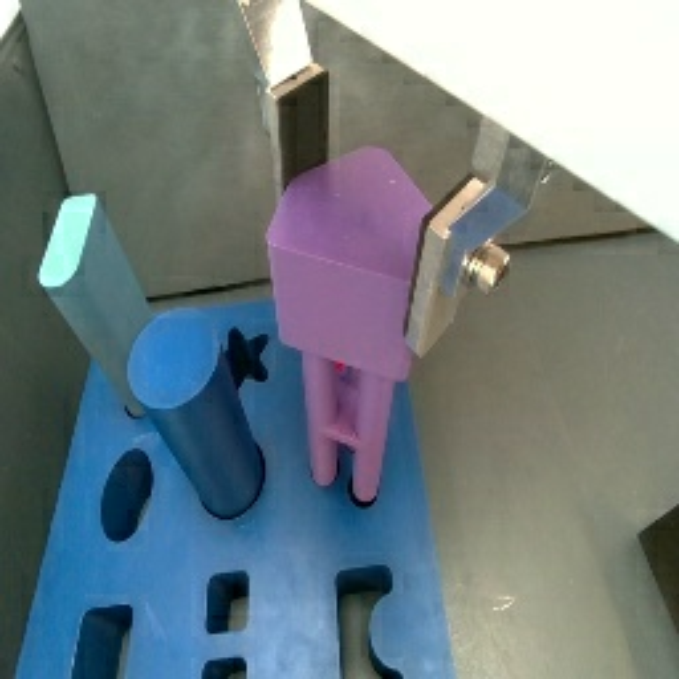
Operator: I'd like to know which is nearer the camera: the blue board at [293, 550] or the point at [465, 370]. Answer in a sentence.
Robot: Of the two, the blue board at [293, 550] and the point at [465, 370], the one nearest the camera is the blue board at [293, 550].
Operator: How far is the point at [603, 465] from where the picture was taken? Give it in inches. Answer in a sentence.
Robot: The point at [603, 465] lies at roughly 11.9 inches from the camera.
Operator: Is it the case that the point at [125, 80] lies farther from the camera than the point at [173, 364]? Return a boolean.
Robot: True
